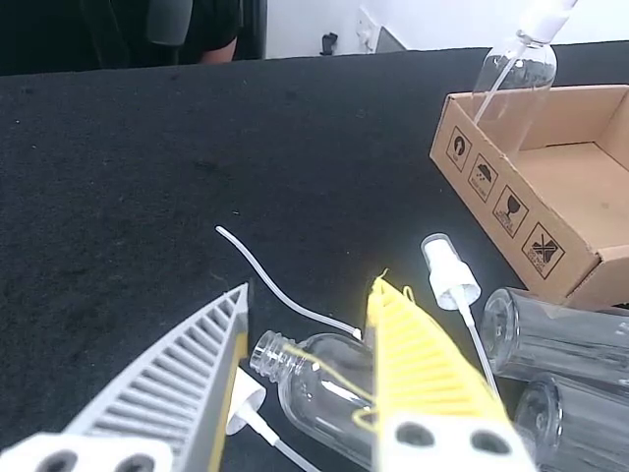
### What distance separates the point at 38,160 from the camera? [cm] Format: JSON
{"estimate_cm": 32.3}

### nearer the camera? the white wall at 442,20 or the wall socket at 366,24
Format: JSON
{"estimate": "white wall"}

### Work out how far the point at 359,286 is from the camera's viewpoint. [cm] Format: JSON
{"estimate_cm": 26.2}

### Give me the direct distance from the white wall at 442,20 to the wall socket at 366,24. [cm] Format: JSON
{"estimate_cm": 49.8}

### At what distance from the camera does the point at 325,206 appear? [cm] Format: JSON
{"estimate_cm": 31.1}

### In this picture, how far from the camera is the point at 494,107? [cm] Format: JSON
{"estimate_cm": 30.8}

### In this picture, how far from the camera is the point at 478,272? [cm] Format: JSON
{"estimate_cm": 27.9}

